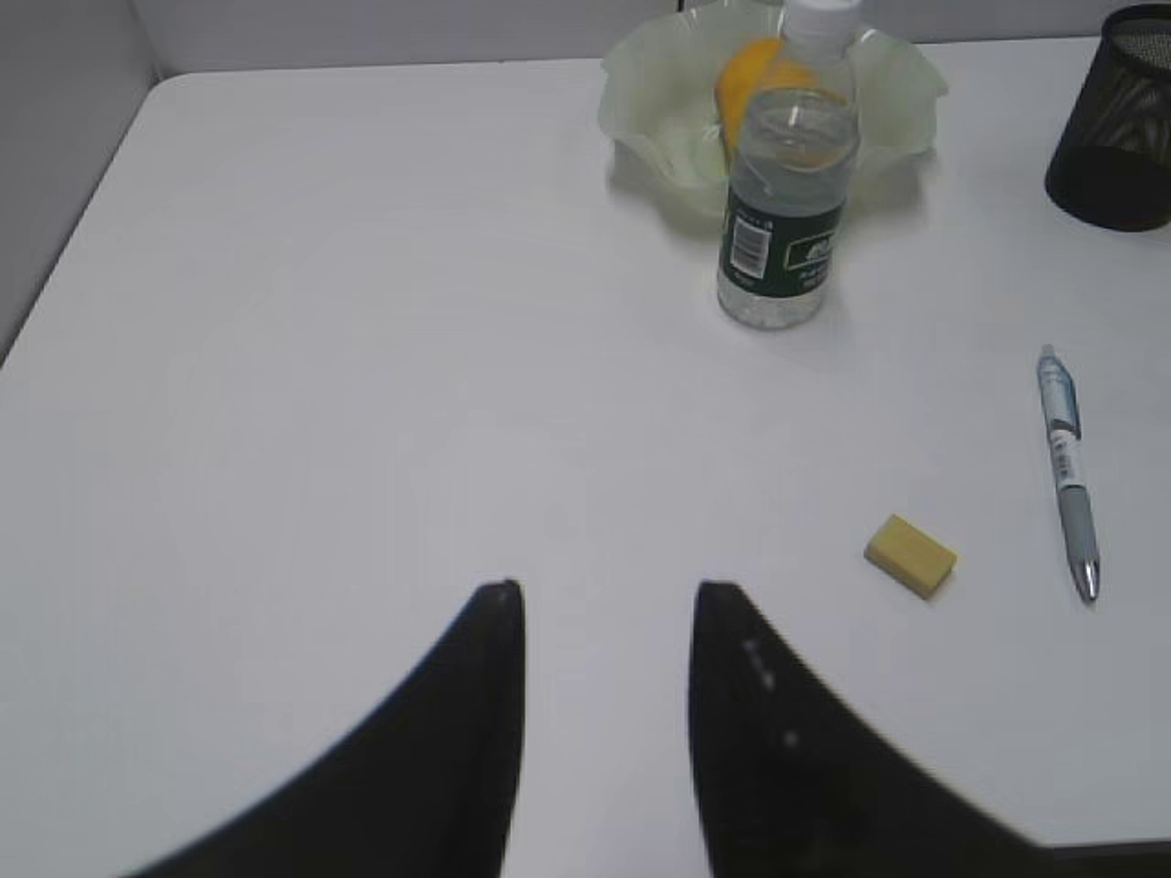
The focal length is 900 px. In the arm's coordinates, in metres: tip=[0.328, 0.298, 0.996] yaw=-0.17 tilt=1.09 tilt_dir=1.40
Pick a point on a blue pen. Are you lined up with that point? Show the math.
Blue pen: pixel (1071, 476)
Going straight down, the gripper lands: below the image
Offset right in the image ≈ 0.217 m
Offset up in the image ≈ 0.197 m
Image right, in the arm's axes = (cos(yaw), sin(yaw)) = (cos(-0.17), sin(-0.17)) = (0.986, -0.169)
Image up, in the arm's axes = (-sin(yaw), cos(yaw)) = (0.169, 0.986)
Move = offset right × image right + offset up × image up = 0.217 × (0.986, -0.169) + 0.197 × (0.169, 0.986) = (0.247, 0.158) m
Target = tip + move = (0.328, 0.298) + (0.247, 0.158) = (0.575, 0.456) m
Length of the move = √(0.247² + 0.158²) = 0.293 m
Lined up (within 0.02 m)? 0.293 ≥ 0.02, so no
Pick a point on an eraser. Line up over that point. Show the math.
Eraser: pixel (910, 555)
Going straight down, the gripper lands: below the image
Offset right in the image ≈ 0.136 m
Offset up in the image ≈ 0.155 m
Image right, in the arm's axes = (cos(yaw), sin(yaw)) = (cos(-0.17), sin(-0.17)) = (0.986, -0.169)
Image up, in the arm's axes = (-sin(yaw), cos(yaw)) = (0.169, 0.986)
Move = offset right × image right + offset up × image up = 0.136 × (0.986, -0.169) + 0.155 × (0.169, 0.986) = (0.160, 0.130) m
Target = tip + move = (0.328, 0.298) + (0.160, 0.130) = (0.488, 0.428) m
Length of the move = √(0.160² + 0.130²) = 0.206 m
Lined up already (within 0.02 m)? 0.206 ≥ 0.02, so no
